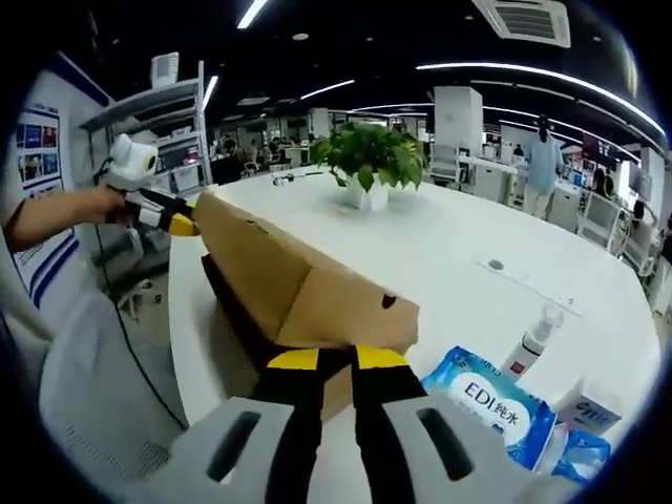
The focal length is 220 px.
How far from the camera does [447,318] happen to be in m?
0.29

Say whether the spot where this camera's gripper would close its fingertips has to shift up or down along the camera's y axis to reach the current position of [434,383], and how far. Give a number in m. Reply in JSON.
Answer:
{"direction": "down", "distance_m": 0.077}

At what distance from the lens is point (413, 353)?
249mm

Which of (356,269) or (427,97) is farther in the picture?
(427,97)

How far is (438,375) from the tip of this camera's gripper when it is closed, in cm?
12.6

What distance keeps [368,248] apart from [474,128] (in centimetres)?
546.6

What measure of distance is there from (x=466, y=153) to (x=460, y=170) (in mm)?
1442

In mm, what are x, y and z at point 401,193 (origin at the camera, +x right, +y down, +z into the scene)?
(273, -229, 889)

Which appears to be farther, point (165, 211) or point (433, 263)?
point (433, 263)

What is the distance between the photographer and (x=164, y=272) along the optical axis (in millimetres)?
1772

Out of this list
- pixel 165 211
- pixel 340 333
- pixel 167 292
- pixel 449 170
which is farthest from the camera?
pixel 449 170

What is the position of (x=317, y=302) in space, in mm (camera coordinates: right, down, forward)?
(-8, 23, 91)

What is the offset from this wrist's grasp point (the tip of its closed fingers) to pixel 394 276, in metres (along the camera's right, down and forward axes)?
(0.094, -0.003, 0.269)

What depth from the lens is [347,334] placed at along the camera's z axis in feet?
0.35

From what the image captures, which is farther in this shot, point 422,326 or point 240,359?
point 422,326

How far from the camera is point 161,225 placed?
23.2cm

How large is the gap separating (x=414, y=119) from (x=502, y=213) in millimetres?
5866

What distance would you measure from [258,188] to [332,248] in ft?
2.76

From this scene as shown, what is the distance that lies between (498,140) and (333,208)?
6.44 m

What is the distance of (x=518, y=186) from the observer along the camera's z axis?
2.01m

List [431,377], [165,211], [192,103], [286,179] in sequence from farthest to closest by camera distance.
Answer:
1. [192,103]
2. [286,179]
3. [165,211]
4. [431,377]

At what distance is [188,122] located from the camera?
8.320 ft

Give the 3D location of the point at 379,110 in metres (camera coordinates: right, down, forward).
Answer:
(1.242, -4.005, 5.490)

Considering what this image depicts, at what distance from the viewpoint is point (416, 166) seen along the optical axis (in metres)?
0.61

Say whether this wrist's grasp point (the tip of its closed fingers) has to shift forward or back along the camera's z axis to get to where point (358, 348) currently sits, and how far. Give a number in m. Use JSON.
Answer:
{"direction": "back", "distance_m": 0.024}

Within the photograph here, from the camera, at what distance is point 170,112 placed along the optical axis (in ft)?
6.22

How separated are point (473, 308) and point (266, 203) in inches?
32.48
